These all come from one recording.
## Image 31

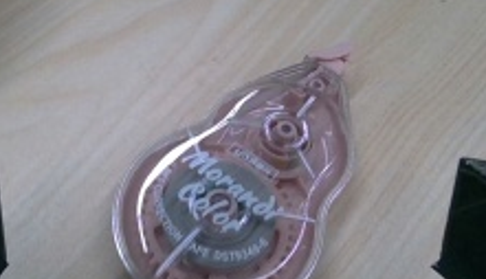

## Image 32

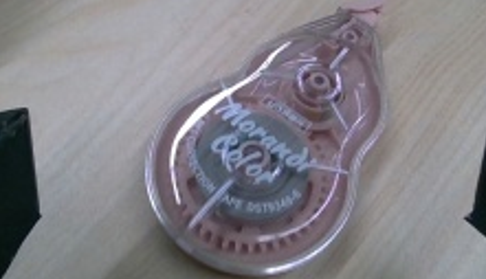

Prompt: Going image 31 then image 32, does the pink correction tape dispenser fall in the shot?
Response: no

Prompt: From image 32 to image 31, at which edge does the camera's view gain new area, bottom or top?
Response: top

